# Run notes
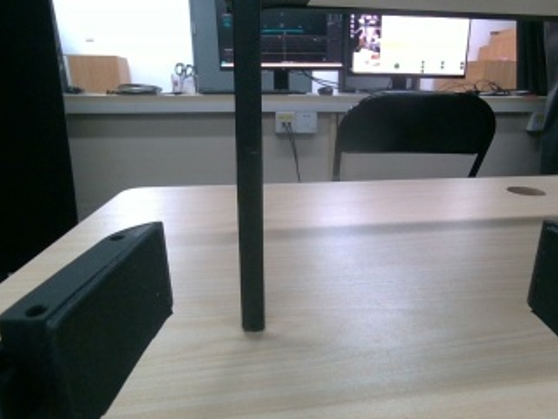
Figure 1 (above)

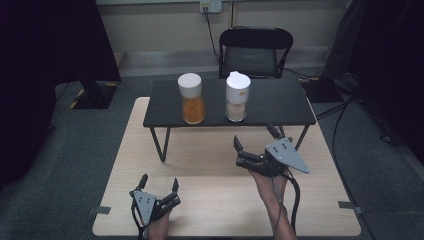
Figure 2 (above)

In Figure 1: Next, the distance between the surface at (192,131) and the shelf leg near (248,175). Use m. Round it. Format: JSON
{"answer_m": 1.5}
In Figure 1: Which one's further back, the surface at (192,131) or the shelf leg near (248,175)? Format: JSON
{"answer": "surface at (192,131)"}
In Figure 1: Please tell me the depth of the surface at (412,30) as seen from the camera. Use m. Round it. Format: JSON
{"answer_m": 1.8}
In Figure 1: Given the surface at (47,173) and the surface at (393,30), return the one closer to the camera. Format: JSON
{"answer": "surface at (47,173)"}
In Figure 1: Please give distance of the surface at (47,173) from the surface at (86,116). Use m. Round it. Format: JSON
{"answer_m": 0.4}
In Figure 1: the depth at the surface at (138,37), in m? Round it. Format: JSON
{"answer_m": 3.4}
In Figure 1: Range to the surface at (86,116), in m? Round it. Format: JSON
{"answer_m": 1.5}
